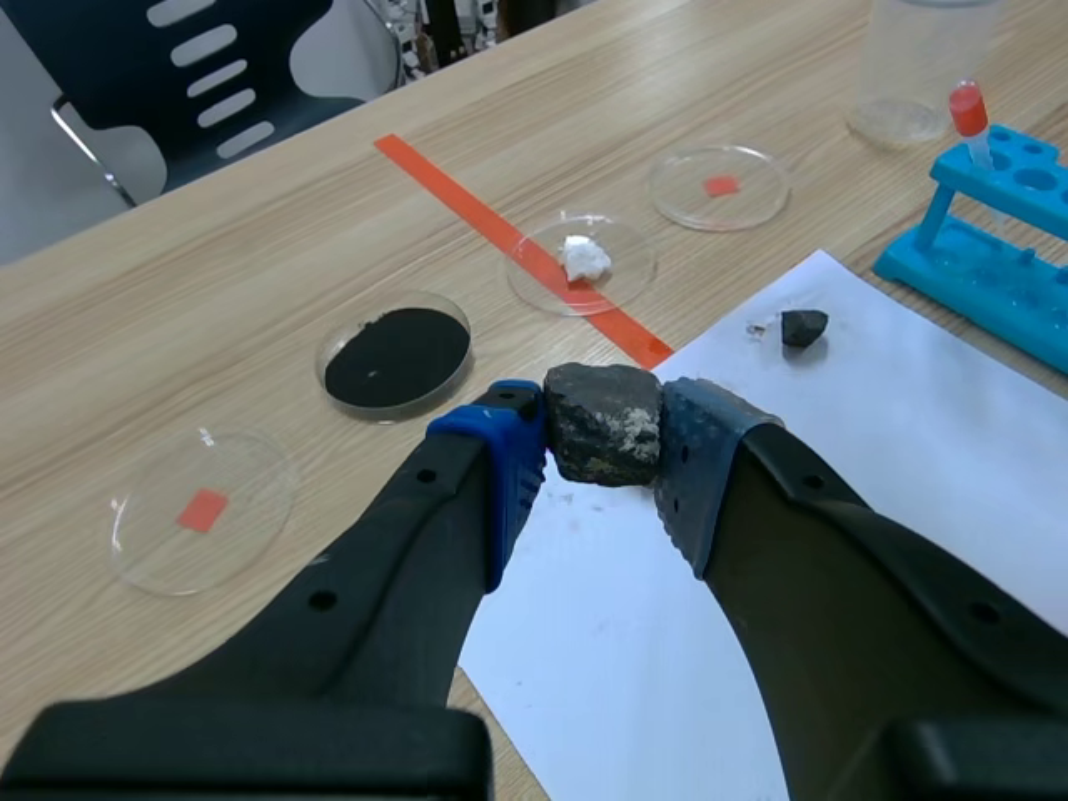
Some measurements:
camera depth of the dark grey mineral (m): 0.138
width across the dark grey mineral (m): 0.025
